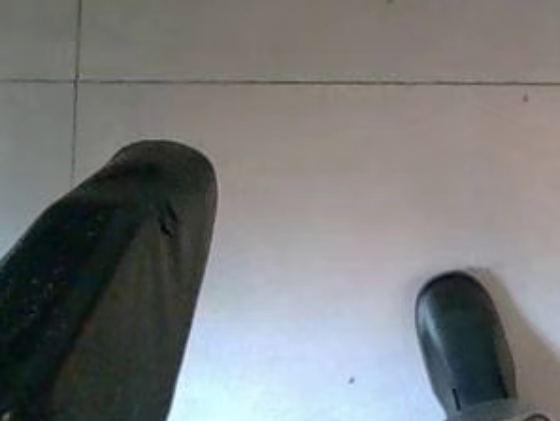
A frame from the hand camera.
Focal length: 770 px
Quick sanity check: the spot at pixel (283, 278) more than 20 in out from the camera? yes
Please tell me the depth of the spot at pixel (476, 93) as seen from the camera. about 24.4 in
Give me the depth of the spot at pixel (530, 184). about 24.3 in
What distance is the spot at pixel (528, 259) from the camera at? about 24.5 in
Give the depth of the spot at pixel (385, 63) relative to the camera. about 24.7 in
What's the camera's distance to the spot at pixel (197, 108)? about 25.6 in
